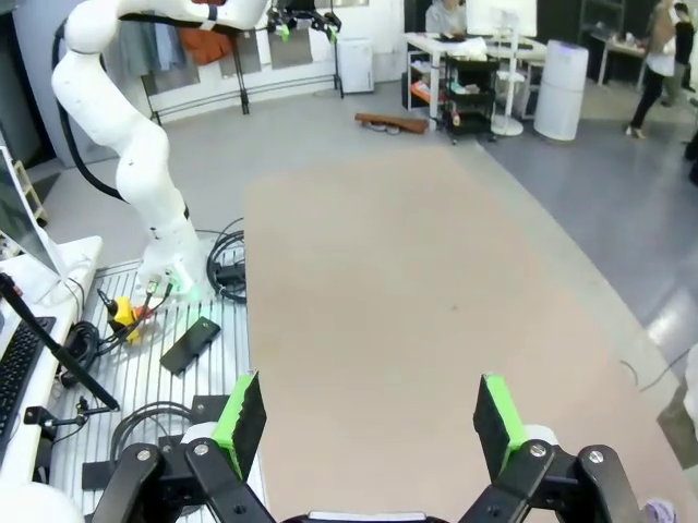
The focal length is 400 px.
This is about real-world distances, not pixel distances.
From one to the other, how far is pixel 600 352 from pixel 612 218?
2205 mm

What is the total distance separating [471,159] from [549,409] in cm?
260.1

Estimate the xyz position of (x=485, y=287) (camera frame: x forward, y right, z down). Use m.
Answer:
(0.703, 0.252, 0.031)

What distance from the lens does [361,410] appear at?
21.70 inches

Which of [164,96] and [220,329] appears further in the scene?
[164,96]

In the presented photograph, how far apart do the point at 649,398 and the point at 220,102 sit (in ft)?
14.611

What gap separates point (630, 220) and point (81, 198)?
4422mm

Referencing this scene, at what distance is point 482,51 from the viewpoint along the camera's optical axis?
8.686 feet

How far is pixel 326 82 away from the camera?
4.049m

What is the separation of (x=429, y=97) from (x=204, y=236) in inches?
104.36

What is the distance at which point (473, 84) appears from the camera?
283.8 cm

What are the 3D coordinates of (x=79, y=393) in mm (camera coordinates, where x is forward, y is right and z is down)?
(736, -630, 288)

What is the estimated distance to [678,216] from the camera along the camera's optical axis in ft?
7.375

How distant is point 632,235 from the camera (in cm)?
211.2

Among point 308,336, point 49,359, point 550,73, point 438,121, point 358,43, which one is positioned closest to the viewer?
point 308,336

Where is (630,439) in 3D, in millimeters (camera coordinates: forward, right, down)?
(453, 428, 259)

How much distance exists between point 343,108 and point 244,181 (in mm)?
1482

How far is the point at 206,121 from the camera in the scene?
3747mm

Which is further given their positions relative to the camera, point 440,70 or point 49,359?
point 440,70

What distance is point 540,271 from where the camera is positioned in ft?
2.359

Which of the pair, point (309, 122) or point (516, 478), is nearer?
point (516, 478)

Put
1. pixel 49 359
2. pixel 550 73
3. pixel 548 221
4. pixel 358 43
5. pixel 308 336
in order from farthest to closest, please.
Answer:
1. pixel 358 43
2. pixel 550 73
3. pixel 548 221
4. pixel 49 359
5. pixel 308 336

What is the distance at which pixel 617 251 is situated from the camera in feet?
6.640
